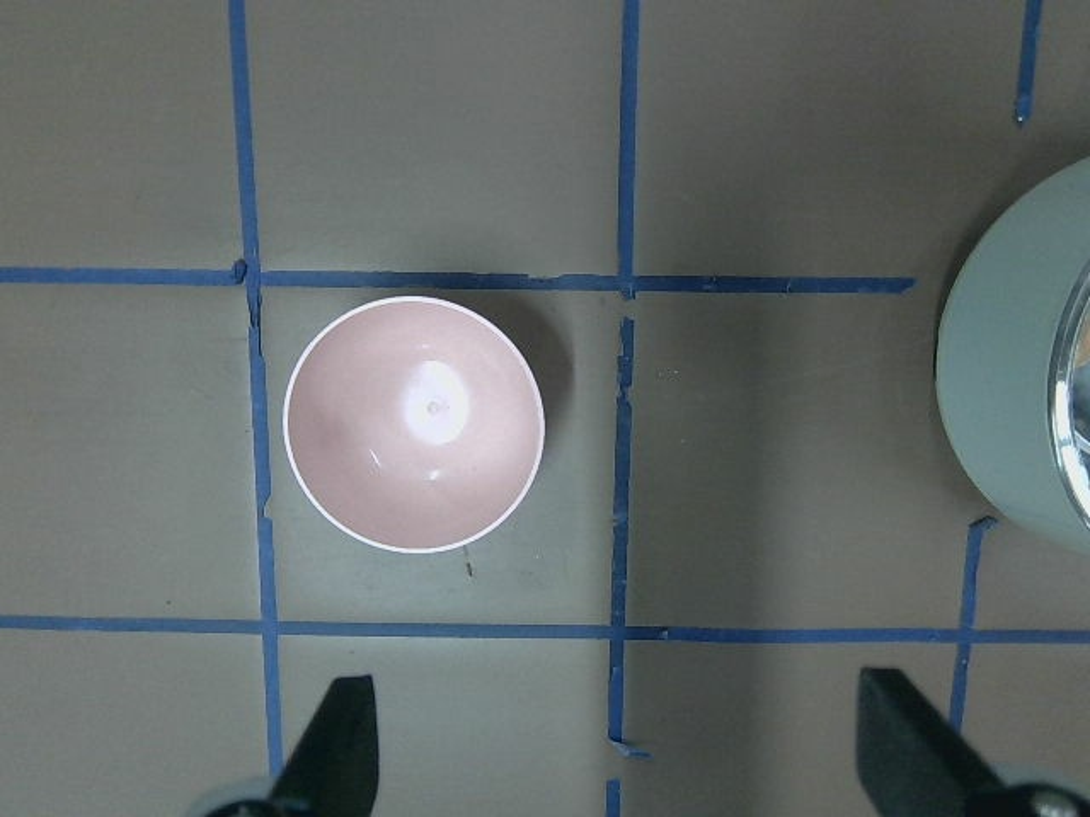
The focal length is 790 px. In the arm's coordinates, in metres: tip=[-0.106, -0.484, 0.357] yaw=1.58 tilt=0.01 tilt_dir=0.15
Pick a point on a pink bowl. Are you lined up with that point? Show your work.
Pink bowl: at (414, 416)
Spot straight below the gripper: (571, 431)
Gap right in the picture ≈ -0.102 m
Gap up in the picture ≈ 0.014 m
Picture right, in the arm's axes = (cos(yaw), sin(yaw)) = (cos(1.58), sin(1.58)) = (-0.009, 1.000)
Picture up, in the arm's axes = (-sin(yaw), cos(yaw)) = (-1.000, -0.009)
Move = gap right × picture right + gap up × picture up = -0.102 × (-0.009, 1.000) + 0.014 × (-1.000, -0.009) = (-0.013, -0.102) m
New position = tip + move = (-0.106, -0.484) + (-0.013, -0.102) = (-0.119, -0.586) m
Length of the move = √((-0.013)² + (-0.102)²) = 0.103 m
Lined up (within 0.02 m)? 0.103 ≥ 0.02, so no
